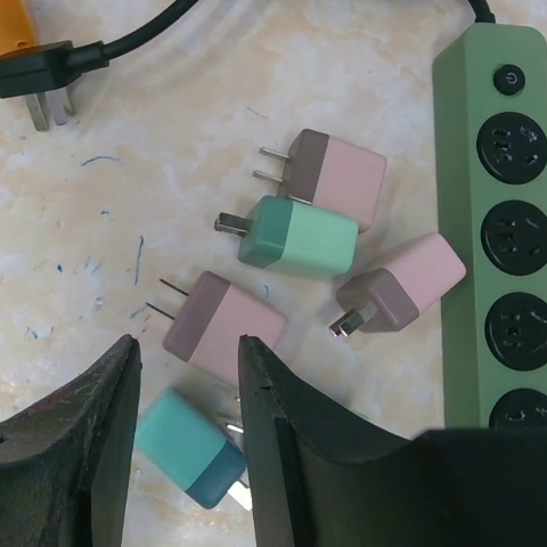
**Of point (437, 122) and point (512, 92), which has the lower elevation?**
point (437, 122)

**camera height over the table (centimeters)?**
24.6 cm

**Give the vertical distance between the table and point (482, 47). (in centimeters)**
2.9 cm

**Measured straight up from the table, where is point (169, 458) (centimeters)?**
4.0 cm

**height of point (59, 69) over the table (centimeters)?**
3.2 cm

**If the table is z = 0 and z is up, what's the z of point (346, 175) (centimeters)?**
2.8 cm

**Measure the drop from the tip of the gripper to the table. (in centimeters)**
9.6 cm

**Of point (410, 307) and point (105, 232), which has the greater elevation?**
point (410, 307)

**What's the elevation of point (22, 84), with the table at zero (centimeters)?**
3.0 cm

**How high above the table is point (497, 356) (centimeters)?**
3.0 cm

